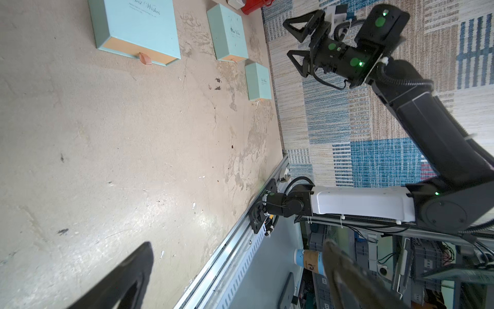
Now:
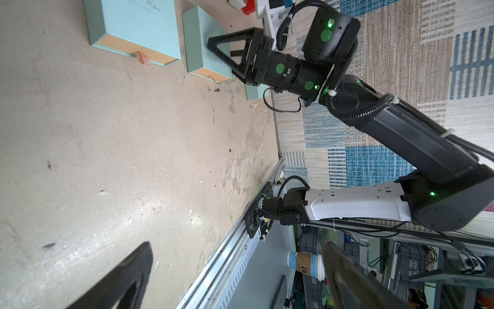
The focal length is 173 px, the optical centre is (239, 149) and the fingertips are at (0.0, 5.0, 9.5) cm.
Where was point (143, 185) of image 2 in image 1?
[148, 178]
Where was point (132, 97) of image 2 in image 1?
[136, 95]
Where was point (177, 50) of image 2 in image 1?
[177, 50]
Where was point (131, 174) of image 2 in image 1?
[136, 168]
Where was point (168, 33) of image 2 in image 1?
[168, 35]
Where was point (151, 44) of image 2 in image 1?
[152, 45]
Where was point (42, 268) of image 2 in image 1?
[57, 251]
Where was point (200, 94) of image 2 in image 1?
[201, 92]
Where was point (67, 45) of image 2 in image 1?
[75, 49]
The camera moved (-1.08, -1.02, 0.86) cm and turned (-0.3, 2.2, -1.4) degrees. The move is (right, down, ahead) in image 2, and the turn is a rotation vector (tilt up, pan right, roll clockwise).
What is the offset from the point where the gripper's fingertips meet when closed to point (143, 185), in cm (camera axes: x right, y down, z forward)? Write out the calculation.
Same point in image 1: (148, 178)
Lens distortion: small, but non-square pixels can throw off triangulation
Depth by eye ≈ 21.7 cm
Right of the camera ≈ -11.9 cm
Down from the camera ≈ 4.2 cm
From the fingertips = (right, down, depth) - fingertips = (-11.9, 4.2, 21.7) - (0.0, 5.0, 9.5) = (-11.9, -0.8, 12.2) cm
Between the fingers? no
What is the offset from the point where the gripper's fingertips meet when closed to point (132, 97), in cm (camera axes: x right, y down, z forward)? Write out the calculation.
Same point in image 1: (136, 95)
Lens distortion: small
Corrected for the turn = (136, 95) rotated by (0.3, -2.2, 1.4) degrees = (128, 90)
Parallax in y = 90 - 97 = -7 px, too small to triangulate
Depth by eye ≈ 20.7 cm
Right of the camera ≈ -12.7 cm
Down from the camera ≈ -5.9 cm
From the fingertips = (right, down, depth) - fingertips = (-12.7, -5.9, 20.7) - (0.0, 5.0, 9.5) = (-12.7, -10.9, 11.2) cm
Between the fingers? no
